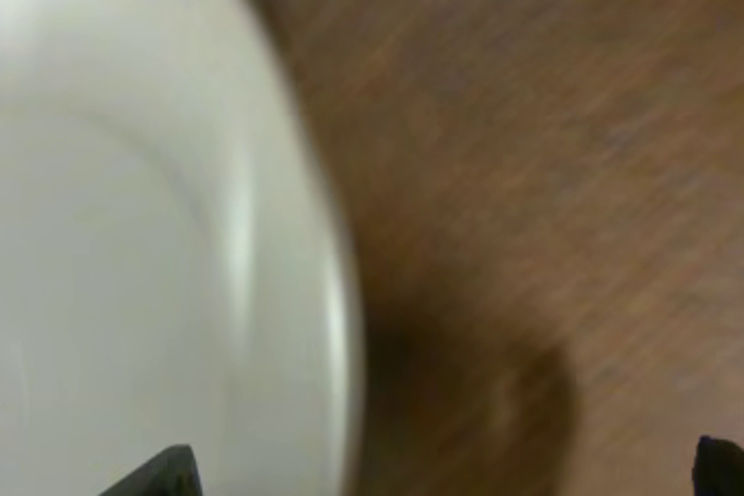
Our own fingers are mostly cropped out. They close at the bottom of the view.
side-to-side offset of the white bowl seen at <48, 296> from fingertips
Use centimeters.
Left by 8.8 cm

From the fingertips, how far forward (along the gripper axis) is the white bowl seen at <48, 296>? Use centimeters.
Approx. 6.7 cm

